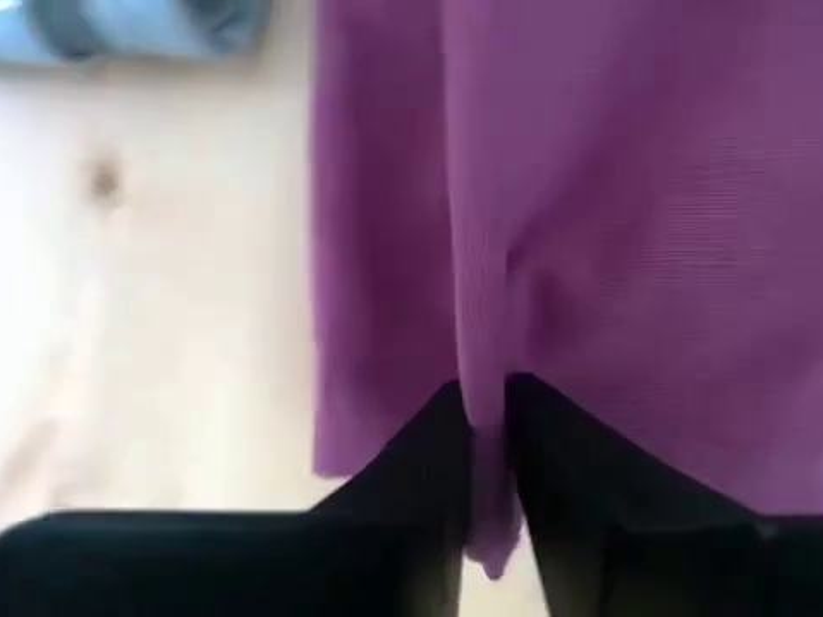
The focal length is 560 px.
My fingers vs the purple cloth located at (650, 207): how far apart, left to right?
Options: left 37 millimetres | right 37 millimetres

right 37 millimetres

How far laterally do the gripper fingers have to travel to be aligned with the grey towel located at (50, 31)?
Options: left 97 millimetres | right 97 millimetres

left 97 millimetres

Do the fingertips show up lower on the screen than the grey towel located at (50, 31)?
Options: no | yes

yes

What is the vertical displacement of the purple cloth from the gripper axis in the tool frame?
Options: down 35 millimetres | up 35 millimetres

up 35 millimetres

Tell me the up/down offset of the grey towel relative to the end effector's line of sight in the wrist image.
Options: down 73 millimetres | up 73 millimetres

up 73 millimetres

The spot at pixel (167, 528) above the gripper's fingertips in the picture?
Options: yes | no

no

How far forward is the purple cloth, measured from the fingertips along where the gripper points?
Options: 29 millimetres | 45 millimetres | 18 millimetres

29 millimetres

